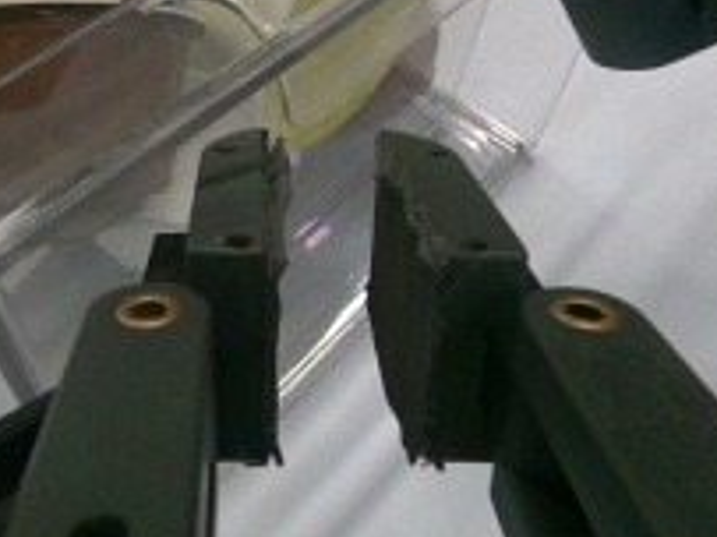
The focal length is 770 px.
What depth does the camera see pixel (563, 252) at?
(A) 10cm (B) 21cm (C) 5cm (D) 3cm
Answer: (B) 21cm
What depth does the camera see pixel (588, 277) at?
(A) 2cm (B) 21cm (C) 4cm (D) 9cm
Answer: (B) 21cm
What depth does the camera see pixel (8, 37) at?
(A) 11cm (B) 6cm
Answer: (A) 11cm
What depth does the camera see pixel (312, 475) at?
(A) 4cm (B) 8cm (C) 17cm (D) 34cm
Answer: (C) 17cm
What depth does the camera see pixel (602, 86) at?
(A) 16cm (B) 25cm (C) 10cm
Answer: (B) 25cm
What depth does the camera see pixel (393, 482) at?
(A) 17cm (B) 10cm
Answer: (A) 17cm
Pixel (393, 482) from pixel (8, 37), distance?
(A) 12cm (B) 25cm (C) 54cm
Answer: (A) 12cm
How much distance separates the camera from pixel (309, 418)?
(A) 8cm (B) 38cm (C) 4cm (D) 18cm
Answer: (D) 18cm
